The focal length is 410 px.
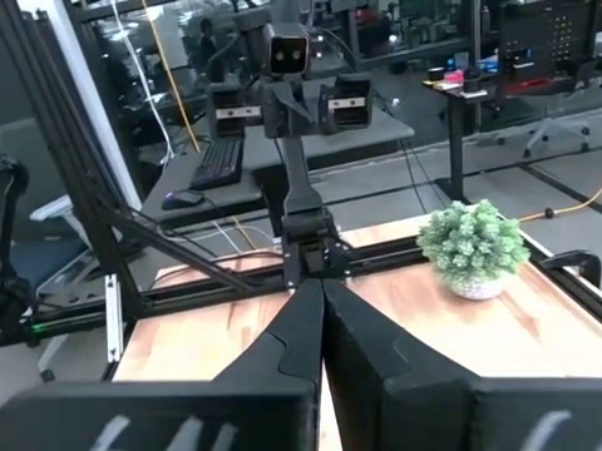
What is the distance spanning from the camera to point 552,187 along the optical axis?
2665mm

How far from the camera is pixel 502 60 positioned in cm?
201.1

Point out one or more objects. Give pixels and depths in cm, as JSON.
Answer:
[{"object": "fuzzy green plant ball", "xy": [473, 246], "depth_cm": 58.5}]

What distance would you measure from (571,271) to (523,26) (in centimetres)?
174.5

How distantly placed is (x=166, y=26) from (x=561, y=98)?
3.354 m

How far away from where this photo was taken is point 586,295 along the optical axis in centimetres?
59.4

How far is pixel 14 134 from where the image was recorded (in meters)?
1.929

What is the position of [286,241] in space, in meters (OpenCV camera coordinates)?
(-0.028, 0.030, 0.769)

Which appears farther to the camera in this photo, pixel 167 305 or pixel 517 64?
pixel 517 64

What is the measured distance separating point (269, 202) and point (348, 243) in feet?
1.080

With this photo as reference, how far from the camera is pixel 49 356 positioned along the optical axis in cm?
195.7

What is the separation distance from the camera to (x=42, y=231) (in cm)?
207.6

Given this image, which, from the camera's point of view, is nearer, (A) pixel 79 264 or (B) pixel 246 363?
(B) pixel 246 363

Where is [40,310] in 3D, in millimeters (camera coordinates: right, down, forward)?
(-535, 174, 810)

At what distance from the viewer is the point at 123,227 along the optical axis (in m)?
0.683

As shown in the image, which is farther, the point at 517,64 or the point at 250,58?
the point at 517,64

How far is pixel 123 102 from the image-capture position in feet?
11.709

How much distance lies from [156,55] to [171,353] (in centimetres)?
339.6
